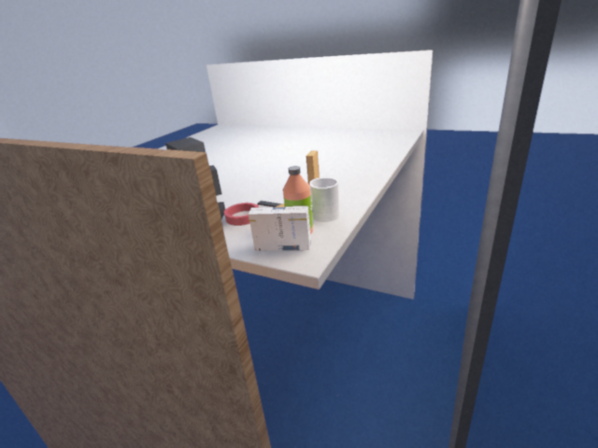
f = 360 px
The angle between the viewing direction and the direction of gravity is 62°.
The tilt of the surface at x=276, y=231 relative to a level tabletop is 90°.
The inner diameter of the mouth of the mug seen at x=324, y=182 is 0.065 m.
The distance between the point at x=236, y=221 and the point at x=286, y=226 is 0.204 m.
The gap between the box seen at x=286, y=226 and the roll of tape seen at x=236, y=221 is 0.112 m.
